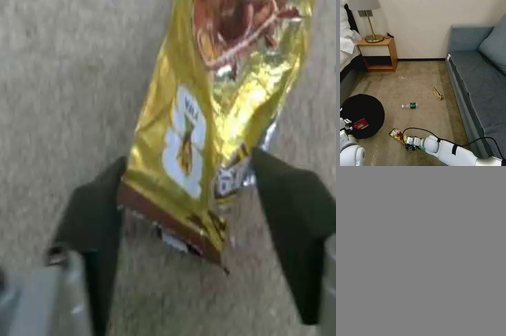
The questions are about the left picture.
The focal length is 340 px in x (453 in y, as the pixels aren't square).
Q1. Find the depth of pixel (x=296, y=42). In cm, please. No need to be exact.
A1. It's 15 cm away.

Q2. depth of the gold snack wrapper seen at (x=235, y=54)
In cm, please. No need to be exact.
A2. Depth: 15 cm.

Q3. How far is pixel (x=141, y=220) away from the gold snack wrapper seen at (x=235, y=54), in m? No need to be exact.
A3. approx 0.07 m

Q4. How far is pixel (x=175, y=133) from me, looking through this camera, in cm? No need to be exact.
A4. That's 13 cm.

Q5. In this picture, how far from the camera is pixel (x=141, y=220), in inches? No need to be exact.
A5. Maybe 5 in.

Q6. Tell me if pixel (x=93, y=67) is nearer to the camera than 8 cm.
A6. No.

